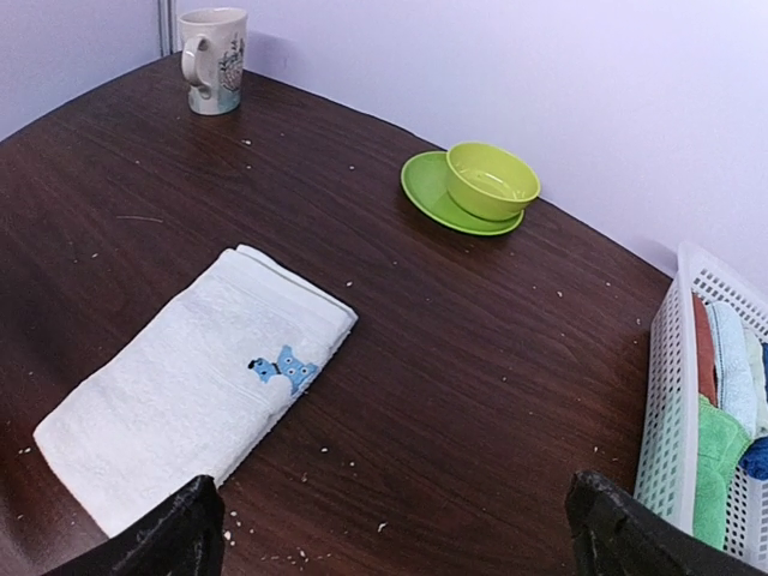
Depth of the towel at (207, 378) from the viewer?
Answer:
10.5 in
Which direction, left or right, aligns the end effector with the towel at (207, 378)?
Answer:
left
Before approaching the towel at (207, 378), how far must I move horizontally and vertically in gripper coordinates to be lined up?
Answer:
left by 5.2 in / down by 3.2 in
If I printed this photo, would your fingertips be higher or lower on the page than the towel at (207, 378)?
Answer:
lower
